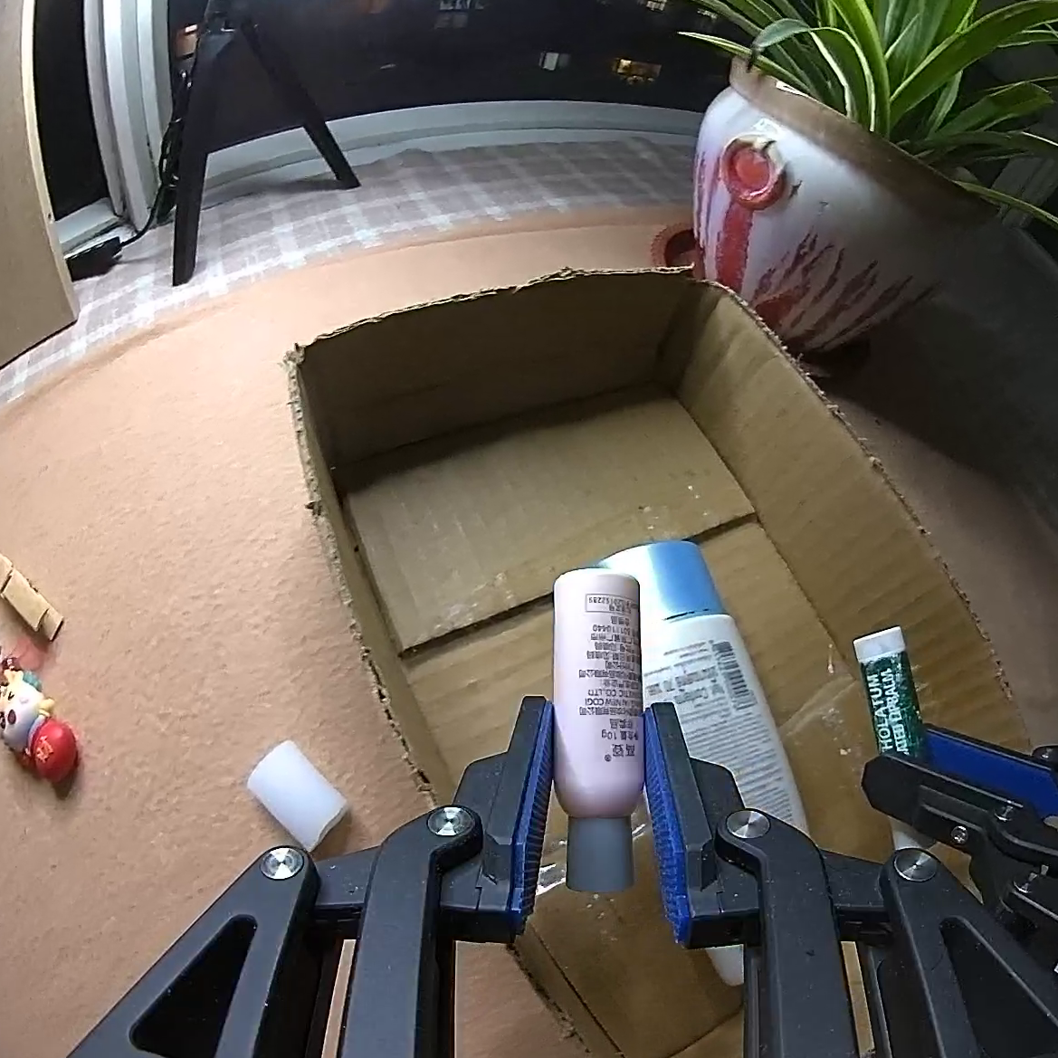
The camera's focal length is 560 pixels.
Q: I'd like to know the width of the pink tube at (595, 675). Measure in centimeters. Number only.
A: 1.8
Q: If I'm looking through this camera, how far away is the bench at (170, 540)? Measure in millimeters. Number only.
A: 170
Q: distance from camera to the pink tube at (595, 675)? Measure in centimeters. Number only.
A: 11.4
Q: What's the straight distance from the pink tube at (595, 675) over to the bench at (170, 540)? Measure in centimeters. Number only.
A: 17.7
